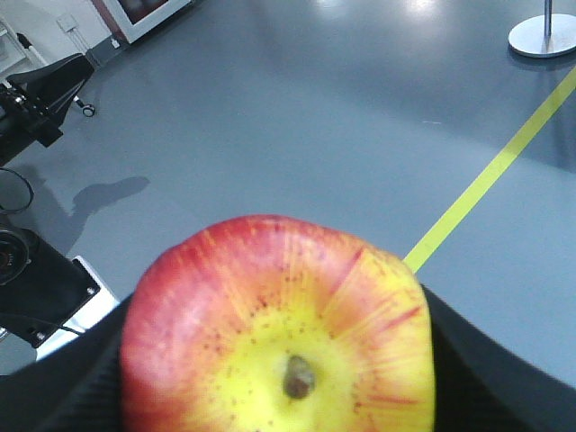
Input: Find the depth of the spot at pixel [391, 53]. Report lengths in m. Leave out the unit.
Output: 2.1
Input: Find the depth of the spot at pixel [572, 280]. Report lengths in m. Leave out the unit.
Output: 1.1
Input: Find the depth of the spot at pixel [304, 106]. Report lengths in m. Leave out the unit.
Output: 2.1
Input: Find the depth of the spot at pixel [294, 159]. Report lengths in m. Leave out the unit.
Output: 1.8
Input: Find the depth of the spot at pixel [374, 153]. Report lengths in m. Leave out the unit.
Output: 1.7
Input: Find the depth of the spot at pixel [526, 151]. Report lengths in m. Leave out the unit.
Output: 1.5
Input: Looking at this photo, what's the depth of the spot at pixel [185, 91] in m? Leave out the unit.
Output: 2.5
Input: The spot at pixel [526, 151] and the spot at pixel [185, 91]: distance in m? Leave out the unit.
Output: 1.8
